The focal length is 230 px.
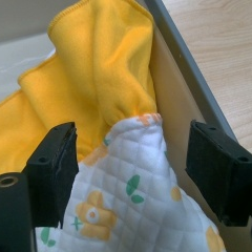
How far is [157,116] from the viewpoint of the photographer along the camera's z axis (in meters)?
0.117

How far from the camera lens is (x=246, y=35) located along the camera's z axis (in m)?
0.263

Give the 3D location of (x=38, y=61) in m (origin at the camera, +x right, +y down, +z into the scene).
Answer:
(-0.089, -0.065, 0.224)

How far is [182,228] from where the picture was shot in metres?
0.108

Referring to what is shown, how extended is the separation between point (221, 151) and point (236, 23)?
0.245 metres

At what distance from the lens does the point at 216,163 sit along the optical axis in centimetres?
8.2

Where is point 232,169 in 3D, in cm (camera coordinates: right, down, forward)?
(3.3, 1.4, 7.4)

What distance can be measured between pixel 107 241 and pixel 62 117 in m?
0.084

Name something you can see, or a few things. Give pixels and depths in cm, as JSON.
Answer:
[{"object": "yellow microfibre cloth", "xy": [71, 100], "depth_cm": 15.3}]

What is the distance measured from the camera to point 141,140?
114mm

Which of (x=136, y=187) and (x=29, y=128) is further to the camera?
(x=29, y=128)

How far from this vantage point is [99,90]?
11.8cm

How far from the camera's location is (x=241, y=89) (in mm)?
237

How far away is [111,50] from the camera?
0.120 m

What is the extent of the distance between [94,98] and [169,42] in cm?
6.0

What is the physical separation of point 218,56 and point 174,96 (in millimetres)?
130
